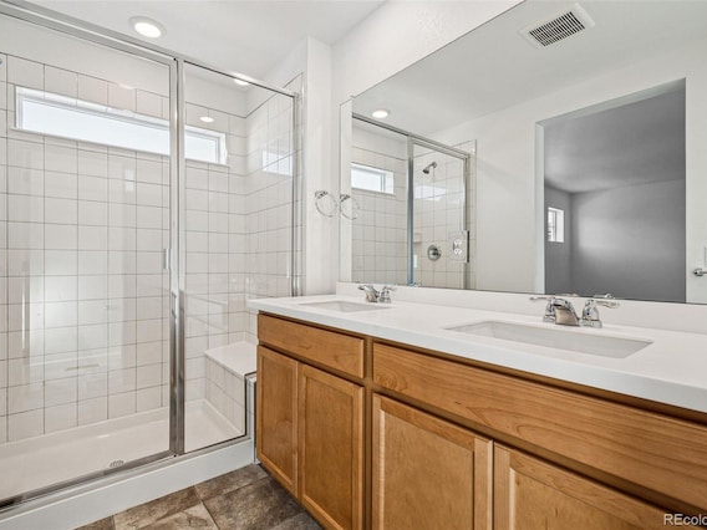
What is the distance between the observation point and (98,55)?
186 centimetres

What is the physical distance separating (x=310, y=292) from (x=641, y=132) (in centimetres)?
170

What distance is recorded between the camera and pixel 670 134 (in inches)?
40.9

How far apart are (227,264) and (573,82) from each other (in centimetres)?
203

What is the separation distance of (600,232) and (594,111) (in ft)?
1.32

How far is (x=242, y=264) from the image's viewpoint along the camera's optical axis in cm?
243

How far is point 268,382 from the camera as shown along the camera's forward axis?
5.38 ft

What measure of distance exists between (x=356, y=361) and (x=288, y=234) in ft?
4.50

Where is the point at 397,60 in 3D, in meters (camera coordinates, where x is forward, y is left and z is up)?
(1.85, -0.23, 1.06)

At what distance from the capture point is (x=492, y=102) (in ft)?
4.81

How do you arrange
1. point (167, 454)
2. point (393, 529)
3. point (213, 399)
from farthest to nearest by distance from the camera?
1. point (213, 399)
2. point (167, 454)
3. point (393, 529)

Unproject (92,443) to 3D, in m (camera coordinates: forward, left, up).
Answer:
(1.95, 1.46, -1.00)

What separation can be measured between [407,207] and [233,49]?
159 cm

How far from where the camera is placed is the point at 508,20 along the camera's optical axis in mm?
1398

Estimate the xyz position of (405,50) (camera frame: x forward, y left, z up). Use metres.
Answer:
(1.80, -0.26, 1.09)

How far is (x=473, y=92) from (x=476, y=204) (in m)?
0.48

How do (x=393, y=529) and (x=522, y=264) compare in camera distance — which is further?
(x=522, y=264)

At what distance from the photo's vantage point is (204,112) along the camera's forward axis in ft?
7.39

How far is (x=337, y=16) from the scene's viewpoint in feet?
6.56

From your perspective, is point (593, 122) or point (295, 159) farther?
point (295, 159)

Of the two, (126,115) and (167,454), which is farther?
(126,115)

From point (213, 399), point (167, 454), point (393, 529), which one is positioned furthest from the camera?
point (213, 399)

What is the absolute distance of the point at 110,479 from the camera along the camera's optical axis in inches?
60.6
